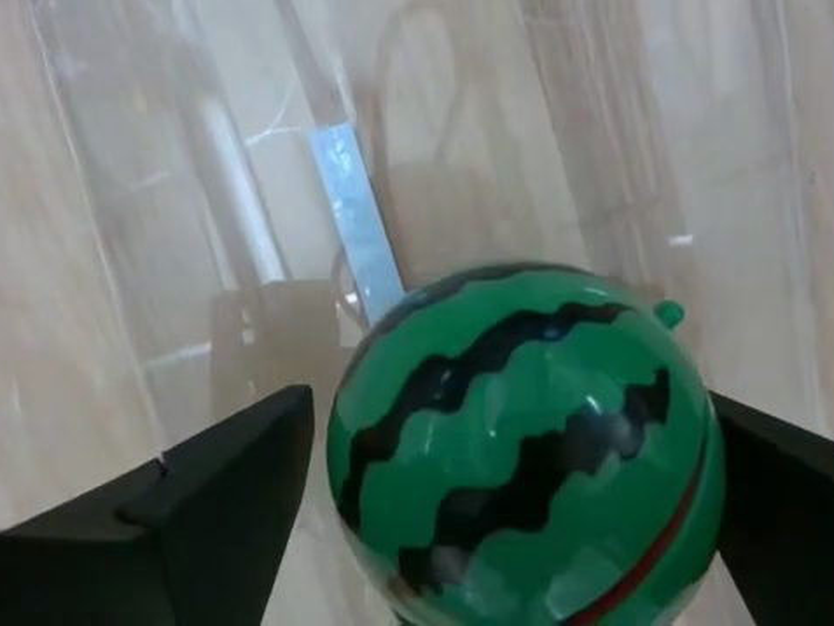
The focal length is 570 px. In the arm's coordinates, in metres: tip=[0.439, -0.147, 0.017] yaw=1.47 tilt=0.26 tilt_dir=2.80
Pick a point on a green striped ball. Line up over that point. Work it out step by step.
Green striped ball: at (520, 459)
Where the gripper would land: (497, 415)
Offset right in the picture ~ -0.004 m
Offset up in the picture ~ 0.006 m, after correcting for the viewing angle (in raw pixels, the point is below the landing spot)
Picture right, in the arm's axes = (cos(yaw), sin(yaw)) = (cos(1.47), sin(1.47)) = (0.101, 0.995)
Picture up, in the arm's axes = (-sin(yaw), cos(yaw)) = (-0.995, 0.101)
Move = offset right * picture right + offset up * picture up = -0.004 * (0.101, 0.995) + 0.006 * (-0.995, 0.101) = (-0.006, -0.003) m
New position = tip + move = (0.439, -0.147) + (-0.006, -0.003) = (0.433, -0.150) m
Distance to move = sqrt((-0.006)**2 + (-0.003)**2) = 0.007 m
Already lined up (within 0.02 m)? 0.007 < 0.02, so yes
